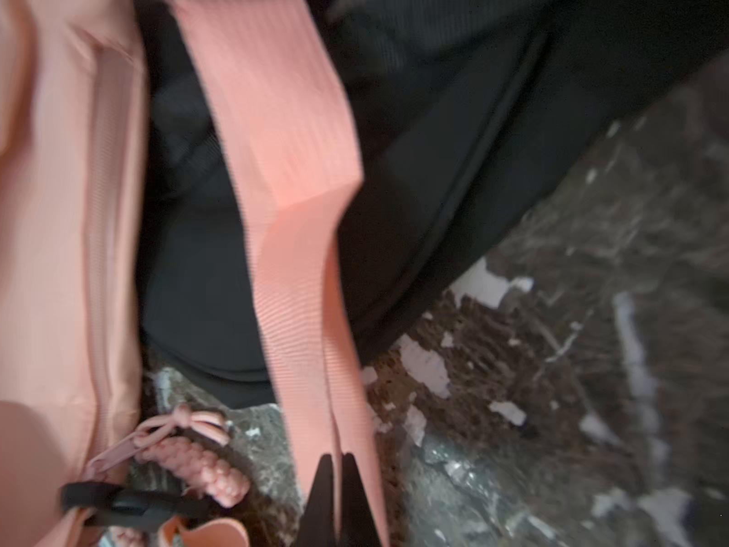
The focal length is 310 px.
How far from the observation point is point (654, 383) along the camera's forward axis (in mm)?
106

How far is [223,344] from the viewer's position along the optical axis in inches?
5.25

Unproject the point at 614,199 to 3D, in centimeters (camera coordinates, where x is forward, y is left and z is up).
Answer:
(10.8, -8.0, 2.2)

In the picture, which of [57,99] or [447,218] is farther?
[57,99]

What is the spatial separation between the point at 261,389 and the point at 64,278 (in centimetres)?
11.8

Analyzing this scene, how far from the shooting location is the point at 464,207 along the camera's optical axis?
0.349 feet

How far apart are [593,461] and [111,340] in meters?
0.213

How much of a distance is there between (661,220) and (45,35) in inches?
10.06

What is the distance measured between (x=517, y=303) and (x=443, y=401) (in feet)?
0.148

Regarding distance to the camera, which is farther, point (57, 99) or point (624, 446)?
point (57, 99)

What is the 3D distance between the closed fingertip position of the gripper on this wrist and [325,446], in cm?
1.5

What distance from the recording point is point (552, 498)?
4.51 inches

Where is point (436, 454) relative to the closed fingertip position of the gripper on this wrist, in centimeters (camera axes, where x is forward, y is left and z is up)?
(3.1, -3.3, -1.6)

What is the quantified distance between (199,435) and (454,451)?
0.440ft

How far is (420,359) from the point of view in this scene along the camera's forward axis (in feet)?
0.417

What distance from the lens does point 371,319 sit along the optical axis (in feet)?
0.372

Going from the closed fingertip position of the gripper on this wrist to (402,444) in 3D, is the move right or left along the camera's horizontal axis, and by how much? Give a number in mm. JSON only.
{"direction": "right", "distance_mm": 20}

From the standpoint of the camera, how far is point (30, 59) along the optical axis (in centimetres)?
13.1

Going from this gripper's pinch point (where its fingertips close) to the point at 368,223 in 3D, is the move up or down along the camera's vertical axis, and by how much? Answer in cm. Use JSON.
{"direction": "up", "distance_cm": 6.8}

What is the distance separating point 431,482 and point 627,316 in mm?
89

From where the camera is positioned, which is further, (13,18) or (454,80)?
(13,18)

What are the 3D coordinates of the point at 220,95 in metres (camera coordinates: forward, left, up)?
(0.103, 0.051, 0.058)

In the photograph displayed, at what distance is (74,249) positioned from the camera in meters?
0.139

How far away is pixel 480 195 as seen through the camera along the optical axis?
105mm

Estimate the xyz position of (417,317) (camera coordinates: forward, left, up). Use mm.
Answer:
(124, -20, -16)
